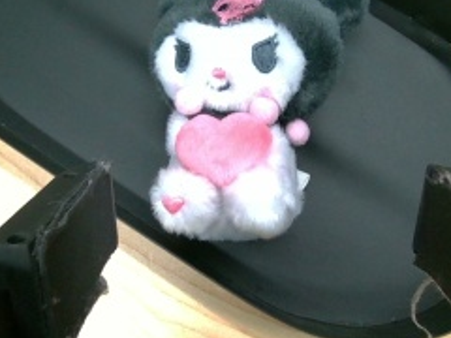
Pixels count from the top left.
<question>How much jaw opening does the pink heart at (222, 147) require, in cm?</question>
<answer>Maybe 2.8 centimeters.</answer>
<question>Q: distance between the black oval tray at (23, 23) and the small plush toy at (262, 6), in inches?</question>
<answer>Roughly 4.8 inches in a straight line.</answer>
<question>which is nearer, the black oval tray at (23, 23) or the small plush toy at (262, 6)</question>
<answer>I'd say the small plush toy.</answer>
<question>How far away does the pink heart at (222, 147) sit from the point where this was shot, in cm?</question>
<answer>Looks like 13.3 centimeters.</answer>
